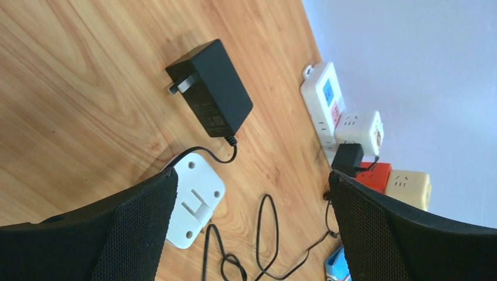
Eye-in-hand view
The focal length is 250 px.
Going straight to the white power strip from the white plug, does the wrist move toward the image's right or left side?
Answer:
Right.
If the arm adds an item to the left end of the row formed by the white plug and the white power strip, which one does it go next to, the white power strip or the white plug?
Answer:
The white plug.
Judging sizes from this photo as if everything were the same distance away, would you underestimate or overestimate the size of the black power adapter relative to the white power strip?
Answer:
Overestimate.
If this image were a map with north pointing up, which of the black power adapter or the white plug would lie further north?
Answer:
The black power adapter.
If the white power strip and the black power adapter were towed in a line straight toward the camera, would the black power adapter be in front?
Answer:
Yes.
